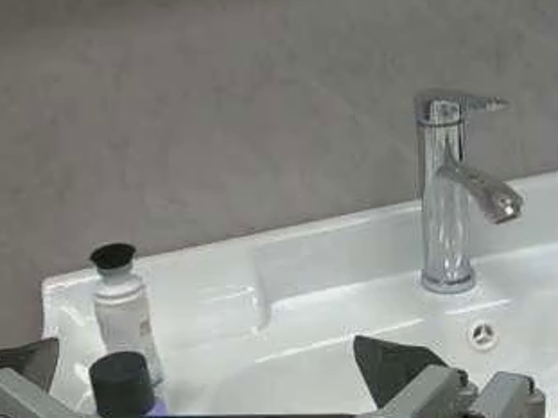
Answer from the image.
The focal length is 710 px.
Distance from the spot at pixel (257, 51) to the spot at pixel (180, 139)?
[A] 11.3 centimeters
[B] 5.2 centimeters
A
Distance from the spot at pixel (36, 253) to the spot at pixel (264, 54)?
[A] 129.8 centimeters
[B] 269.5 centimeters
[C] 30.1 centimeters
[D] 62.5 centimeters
C
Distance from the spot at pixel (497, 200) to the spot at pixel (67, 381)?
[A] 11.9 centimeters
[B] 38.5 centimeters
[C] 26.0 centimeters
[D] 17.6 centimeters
B
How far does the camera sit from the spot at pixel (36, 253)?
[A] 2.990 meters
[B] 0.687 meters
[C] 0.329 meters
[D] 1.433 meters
B
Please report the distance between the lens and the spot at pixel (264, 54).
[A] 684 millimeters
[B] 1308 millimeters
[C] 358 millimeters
A
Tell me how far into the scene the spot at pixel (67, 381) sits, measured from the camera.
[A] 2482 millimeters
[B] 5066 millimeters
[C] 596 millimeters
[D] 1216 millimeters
C
